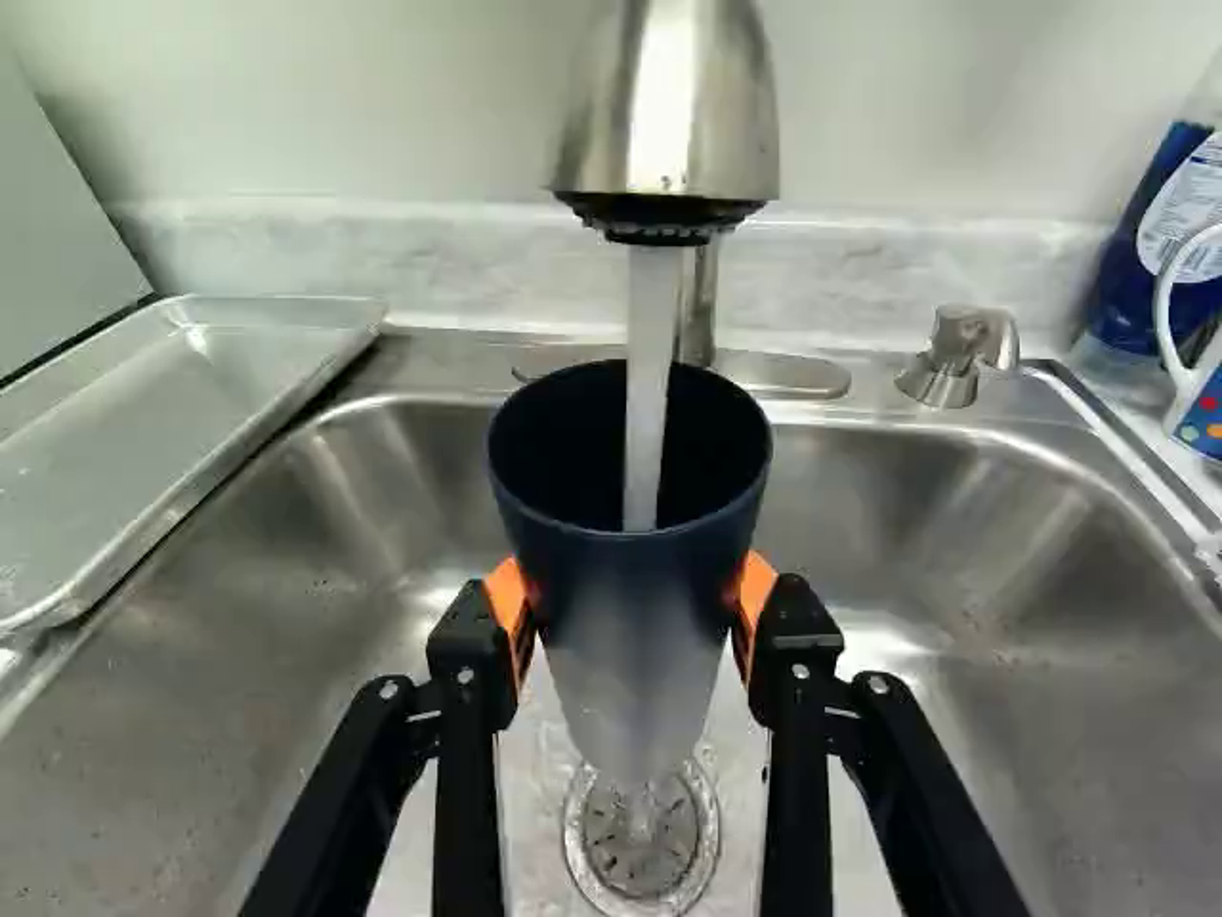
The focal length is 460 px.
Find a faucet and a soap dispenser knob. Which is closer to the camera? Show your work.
Faucet: at (669, 115), depth ≈ 8.5 cm
Soap dispenser knob: at (955, 358), depth ≈ 31.7 cm
Depths: 8.5 < 31.7
Closer to the camera: faucet
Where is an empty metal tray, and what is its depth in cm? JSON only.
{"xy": [182, 428], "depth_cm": 31.7}
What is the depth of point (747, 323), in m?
0.408
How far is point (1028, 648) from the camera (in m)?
0.314
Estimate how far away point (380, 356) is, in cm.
38.8
